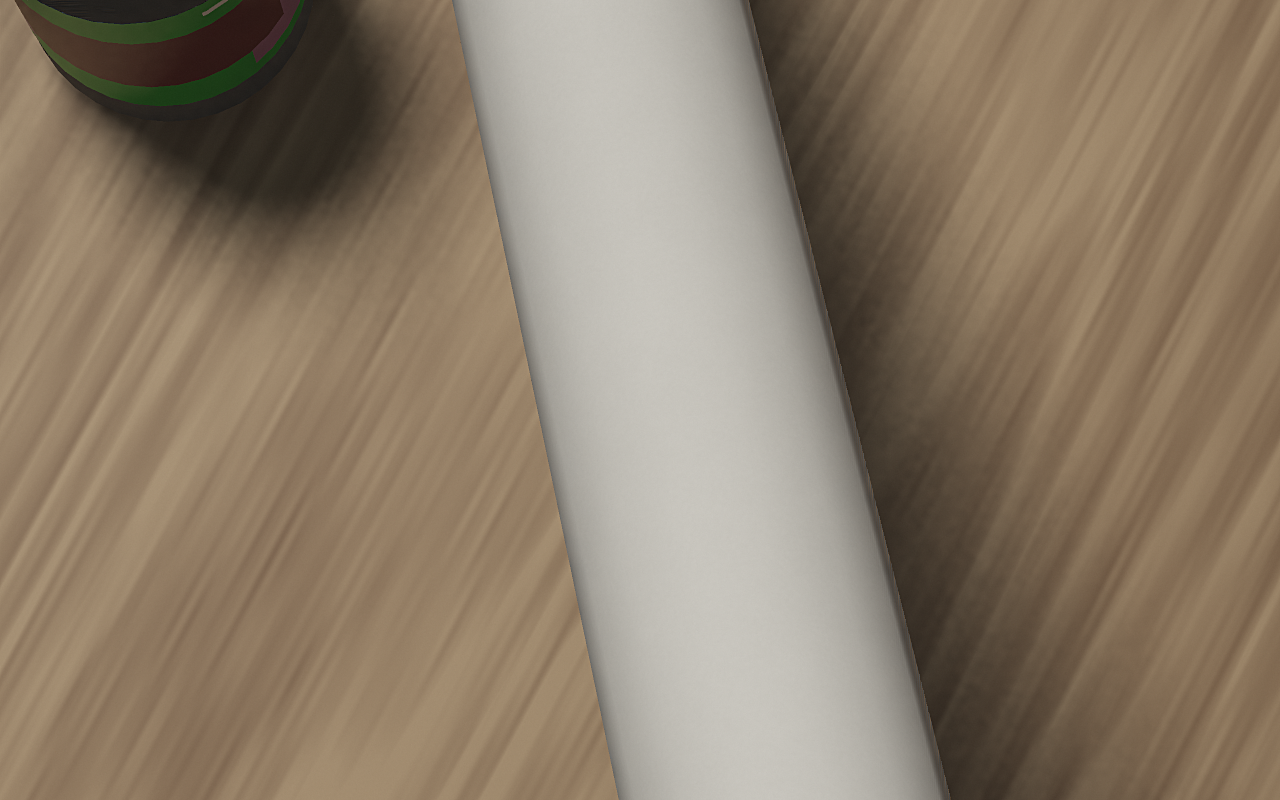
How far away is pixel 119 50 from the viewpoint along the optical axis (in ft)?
2.458

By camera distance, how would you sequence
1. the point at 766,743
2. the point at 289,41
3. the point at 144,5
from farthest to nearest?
the point at 289,41, the point at 144,5, the point at 766,743

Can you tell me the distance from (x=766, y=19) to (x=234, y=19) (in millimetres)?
110

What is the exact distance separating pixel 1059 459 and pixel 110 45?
7.31 inches

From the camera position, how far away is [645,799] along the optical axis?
585 mm

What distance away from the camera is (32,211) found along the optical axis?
31.83 inches

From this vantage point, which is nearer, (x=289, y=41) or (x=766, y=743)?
(x=766, y=743)

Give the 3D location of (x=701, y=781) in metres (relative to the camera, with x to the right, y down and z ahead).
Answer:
(0.008, 0.049, 0.578)

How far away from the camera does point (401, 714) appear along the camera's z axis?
0.798m

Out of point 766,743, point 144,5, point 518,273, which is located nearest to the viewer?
point 766,743

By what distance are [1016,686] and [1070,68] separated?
0.112m

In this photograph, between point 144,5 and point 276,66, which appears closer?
point 144,5

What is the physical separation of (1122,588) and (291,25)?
177mm

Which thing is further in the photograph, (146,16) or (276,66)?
(276,66)

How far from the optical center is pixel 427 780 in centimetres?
79.6

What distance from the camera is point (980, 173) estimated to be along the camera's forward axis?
812mm

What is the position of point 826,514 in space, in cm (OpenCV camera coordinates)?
(2.5, 1.5, 59.8)

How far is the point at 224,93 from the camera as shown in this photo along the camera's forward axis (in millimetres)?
798

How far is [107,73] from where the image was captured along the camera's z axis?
772mm

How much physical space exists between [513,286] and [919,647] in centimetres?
18.4

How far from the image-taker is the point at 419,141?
811mm

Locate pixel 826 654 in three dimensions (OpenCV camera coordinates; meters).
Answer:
(0.024, 0.033, 0.585)
